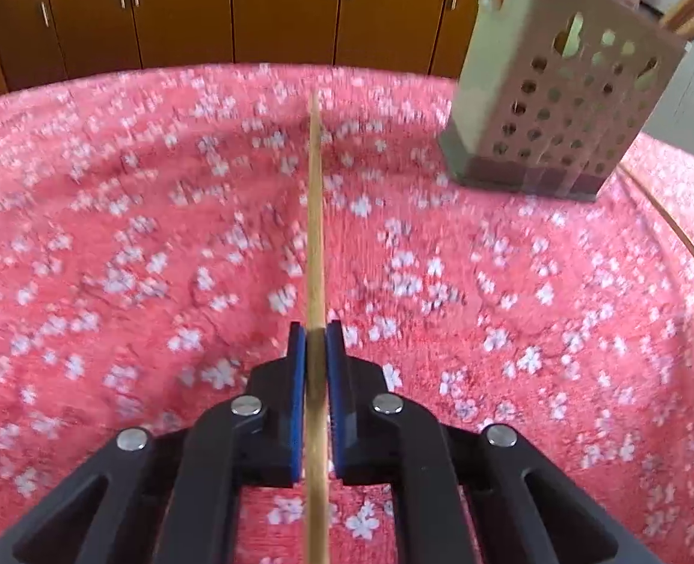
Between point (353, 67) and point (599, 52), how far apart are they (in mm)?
1281

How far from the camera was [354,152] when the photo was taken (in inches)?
8.22

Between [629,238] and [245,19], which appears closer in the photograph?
[629,238]

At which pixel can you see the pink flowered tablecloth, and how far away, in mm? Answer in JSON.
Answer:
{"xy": [76, 271], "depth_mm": 138}

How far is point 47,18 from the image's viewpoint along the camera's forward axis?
2.524ft

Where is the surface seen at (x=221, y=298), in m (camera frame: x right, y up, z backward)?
(-0.051, -0.007, -0.144)

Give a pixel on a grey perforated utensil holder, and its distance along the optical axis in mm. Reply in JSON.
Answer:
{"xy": [564, 90], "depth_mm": 151}

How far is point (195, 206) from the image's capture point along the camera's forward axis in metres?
0.170

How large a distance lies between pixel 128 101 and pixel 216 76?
0.074m

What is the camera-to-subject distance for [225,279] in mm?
150

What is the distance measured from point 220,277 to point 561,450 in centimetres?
16.4

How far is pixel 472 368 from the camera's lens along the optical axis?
143 mm

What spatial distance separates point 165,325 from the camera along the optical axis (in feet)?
0.438

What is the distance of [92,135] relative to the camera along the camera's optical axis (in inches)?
7.58

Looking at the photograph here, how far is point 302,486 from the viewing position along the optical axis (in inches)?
4.33

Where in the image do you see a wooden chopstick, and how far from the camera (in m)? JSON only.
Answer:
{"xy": [315, 224], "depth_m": 0.154}

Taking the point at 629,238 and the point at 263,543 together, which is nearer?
the point at 263,543

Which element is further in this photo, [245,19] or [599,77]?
[245,19]

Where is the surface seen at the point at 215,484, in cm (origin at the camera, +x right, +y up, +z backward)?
(-2.2, -3.7, -5.5)

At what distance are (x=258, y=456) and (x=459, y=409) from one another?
89 millimetres
